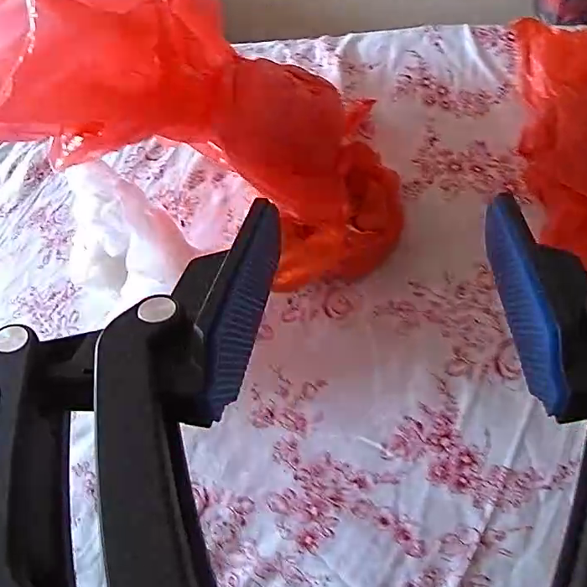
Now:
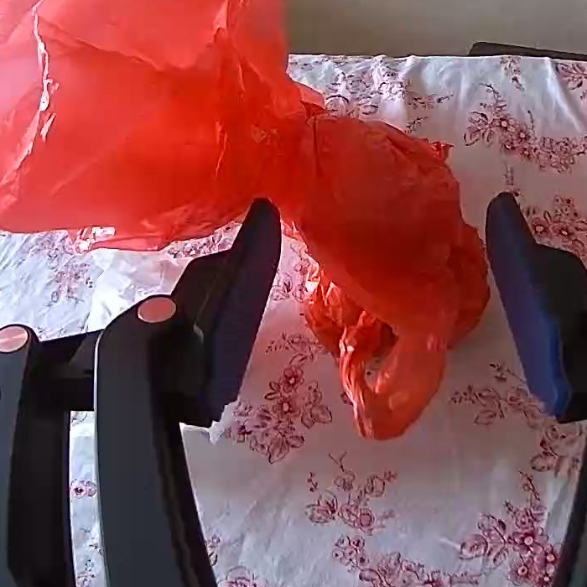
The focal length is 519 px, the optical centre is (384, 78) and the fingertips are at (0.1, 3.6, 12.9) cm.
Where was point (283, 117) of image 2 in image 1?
[212, 63]
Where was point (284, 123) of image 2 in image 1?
[213, 67]
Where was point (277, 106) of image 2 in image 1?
[207, 54]
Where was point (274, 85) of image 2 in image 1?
[206, 40]
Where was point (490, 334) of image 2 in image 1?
[411, 257]
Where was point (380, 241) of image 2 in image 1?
[289, 158]
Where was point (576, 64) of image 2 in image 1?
[492, 28]
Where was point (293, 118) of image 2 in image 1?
[220, 63]
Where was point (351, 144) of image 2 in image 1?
[261, 80]
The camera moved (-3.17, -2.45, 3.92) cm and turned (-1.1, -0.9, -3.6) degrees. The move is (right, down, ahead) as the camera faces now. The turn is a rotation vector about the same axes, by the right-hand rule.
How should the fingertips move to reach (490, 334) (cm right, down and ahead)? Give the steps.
Same point in image 1: (411, 257)
Lens distortion: too large to triangulate
Depth by eye ~ 18.2 cm
Right of the camera ~ 4.1 cm
Down from the camera ~ 10.0 cm
From the fingertips = (right, down, depth) - fingertips = (4.1, 10.0, 18.2) - (0.1, 3.6, 12.9) = (4.0, 6.4, 5.3) cm
Between the fingers? no
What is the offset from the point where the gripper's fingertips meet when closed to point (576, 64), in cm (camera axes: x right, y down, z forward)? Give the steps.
Same point in image 1: (492, 28)
Lens distortion: too large to triangulate
Depth by eye ~ 26.6 cm
Right of the camera ~ 10.4 cm
Down from the camera ~ -0.7 cm
From the fingertips = (right, down, depth) - fingertips = (10.4, -0.7, 26.6) - (0.1, 3.6, 12.9) = (10.3, -4.3, 13.7) cm
Between the fingers? no
